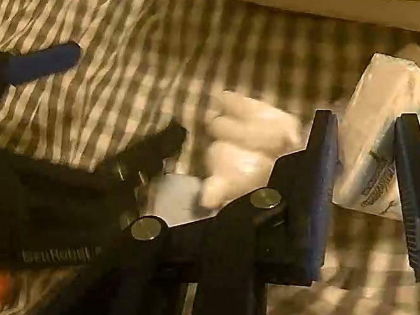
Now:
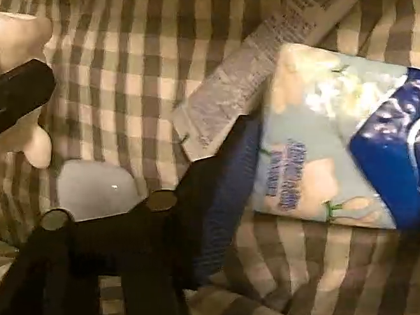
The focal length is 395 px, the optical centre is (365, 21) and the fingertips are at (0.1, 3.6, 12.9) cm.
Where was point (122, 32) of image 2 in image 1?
[227, 85]
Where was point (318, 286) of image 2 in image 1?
[372, 267]
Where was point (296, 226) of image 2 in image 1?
[362, 220]
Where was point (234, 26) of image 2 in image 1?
[323, 92]
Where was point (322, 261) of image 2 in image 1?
[374, 248]
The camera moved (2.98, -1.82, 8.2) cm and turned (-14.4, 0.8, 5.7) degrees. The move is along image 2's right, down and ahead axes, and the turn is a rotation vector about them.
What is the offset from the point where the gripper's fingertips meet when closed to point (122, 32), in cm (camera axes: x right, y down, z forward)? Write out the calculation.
In image 1: (227, 85)
Lens distortion: too large to triangulate
Estimated depth: about 17.7 cm
Right of the camera: about -12.7 cm
Down from the camera: about 0.6 cm
From the fingertips = (right, down, depth) - fingertips = (-12.7, 0.6, 17.7) - (0.1, 3.6, 12.9) = (-12.8, -3.0, 4.8) cm
If I closed now, would that point be between the fingertips? no
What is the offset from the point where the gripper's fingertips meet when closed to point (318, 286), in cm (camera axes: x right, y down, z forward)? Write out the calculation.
In image 1: (372, 267)
Lens distortion: significant, but it mostly cancels in the depth
Without the rotation = (372, 267) rotated by (14.4, -0.8, -5.7) degrees = (383, 144)
Shift in y = 144 - 286 = -142 px
Pixels from centre = 144 - 21 = 123 px
Depth = (focal length * move down - pixels from centre * move ahead) / shift = (395 * (-1.82) - 123 * 8.2) / (-142) = (-718.9 - 1008.6) / (-142) = -1727.5 / (-142) = 12.2 cm
Right of the camera: about -1.7 cm
Down from the camera: about 9.9 cm
From the fingertips = (right, down, depth) - fingertips = (-1.7, 9.9, 12.2) - (0.1, 3.6, 12.9) = (-1.8, 6.3, -0.7) cm
If I closed now, would that point be between the fingertips? no
